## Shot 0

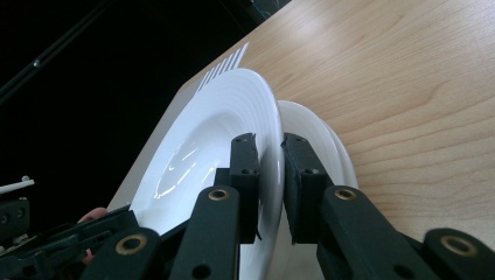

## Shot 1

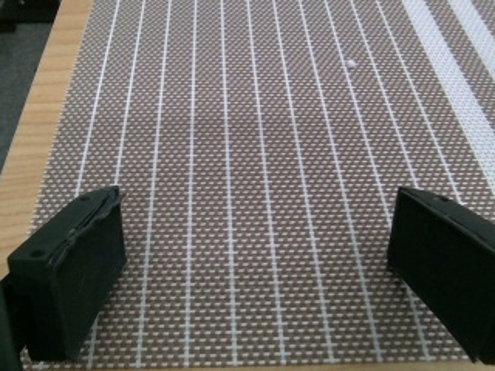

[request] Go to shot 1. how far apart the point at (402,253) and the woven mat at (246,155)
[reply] About 2.3 in.
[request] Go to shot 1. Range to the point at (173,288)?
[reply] About 3.7 in.
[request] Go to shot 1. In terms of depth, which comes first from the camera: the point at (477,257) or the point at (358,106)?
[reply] Should be the point at (477,257).
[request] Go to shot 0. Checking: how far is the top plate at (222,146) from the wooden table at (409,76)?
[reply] About 5.6 in apart.
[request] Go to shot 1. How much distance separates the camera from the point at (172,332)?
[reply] 3.5 in or so.
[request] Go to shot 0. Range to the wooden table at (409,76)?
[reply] I'd say 6.8 in.
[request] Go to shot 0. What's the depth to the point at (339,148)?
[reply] That's 4.8 in.
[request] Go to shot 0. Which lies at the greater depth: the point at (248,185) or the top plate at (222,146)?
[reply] The top plate at (222,146) is the more distant one.
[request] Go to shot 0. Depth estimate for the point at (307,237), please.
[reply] Somewhere near 3.1 in.
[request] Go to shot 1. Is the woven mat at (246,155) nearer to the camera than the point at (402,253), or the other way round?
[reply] The point at (402,253) is closest.
